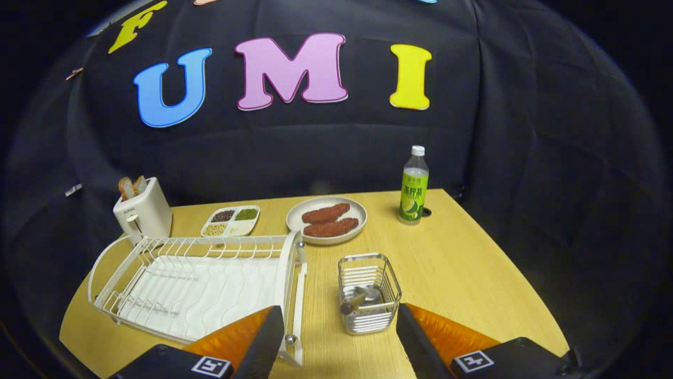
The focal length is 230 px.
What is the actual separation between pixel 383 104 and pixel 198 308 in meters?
0.807

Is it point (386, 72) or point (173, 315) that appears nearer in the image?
point (173, 315)

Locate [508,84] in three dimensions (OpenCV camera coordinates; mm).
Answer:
(657, -507, 617)

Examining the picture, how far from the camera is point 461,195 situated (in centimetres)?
95.4

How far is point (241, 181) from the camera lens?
738 millimetres

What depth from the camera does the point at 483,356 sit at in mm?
51

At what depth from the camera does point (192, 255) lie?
440 mm

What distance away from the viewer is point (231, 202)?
710 millimetres

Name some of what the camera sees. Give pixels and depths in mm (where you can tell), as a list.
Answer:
- green bottle (413, 186): 503 mm
- wooden table (470, 272): 367 mm
- white toaster (142, 209)
- white dish rack (194, 286): 348 mm
- small wire basket (369, 284)

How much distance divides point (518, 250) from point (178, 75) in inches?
57.33

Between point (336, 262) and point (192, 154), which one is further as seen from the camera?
point (192, 154)

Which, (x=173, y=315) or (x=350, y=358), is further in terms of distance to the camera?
(x=173, y=315)

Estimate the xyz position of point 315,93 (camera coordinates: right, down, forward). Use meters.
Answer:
(-0.066, -0.348, 0.668)

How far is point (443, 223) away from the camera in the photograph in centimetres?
54.3

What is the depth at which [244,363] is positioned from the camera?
6.3 cm

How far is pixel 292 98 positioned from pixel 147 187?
20.46 inches

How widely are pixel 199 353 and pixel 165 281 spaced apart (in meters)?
0.439

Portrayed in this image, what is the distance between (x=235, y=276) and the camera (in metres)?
0.380
